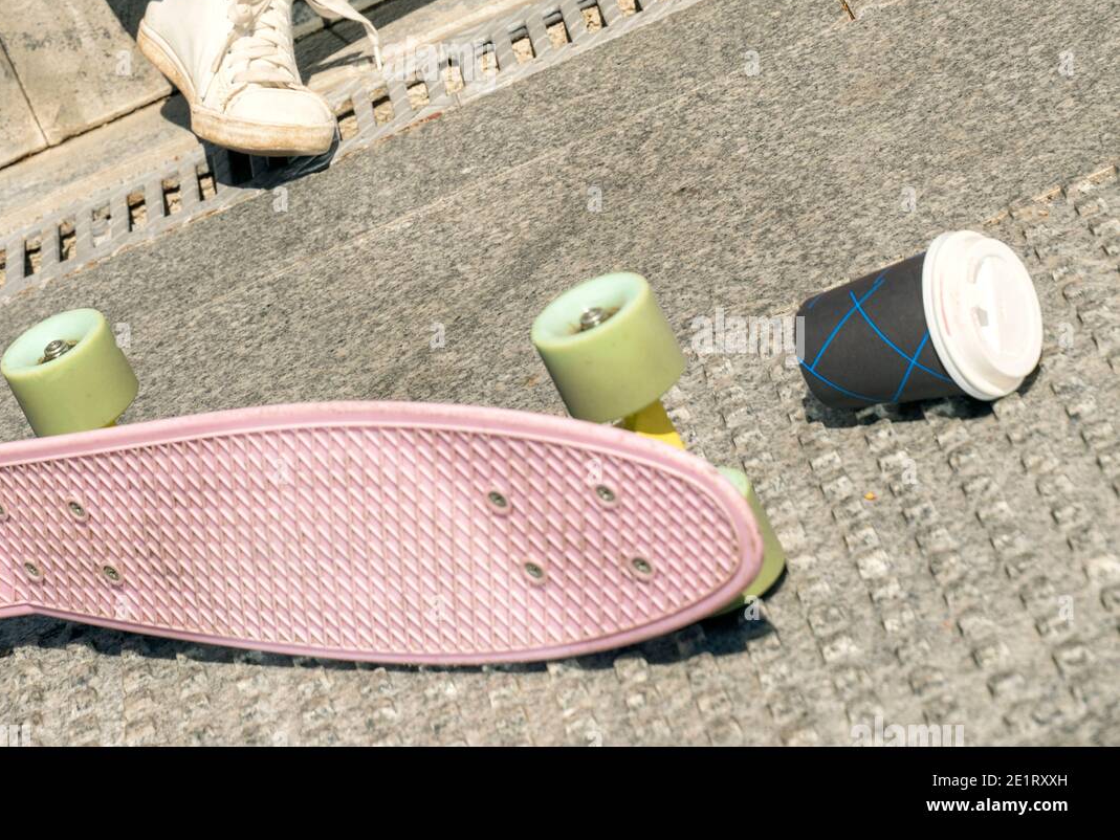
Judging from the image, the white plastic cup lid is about 0.1 m long.
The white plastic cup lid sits 1.3 m from the camera.
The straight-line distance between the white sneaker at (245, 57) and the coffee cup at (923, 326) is 0.7 m.
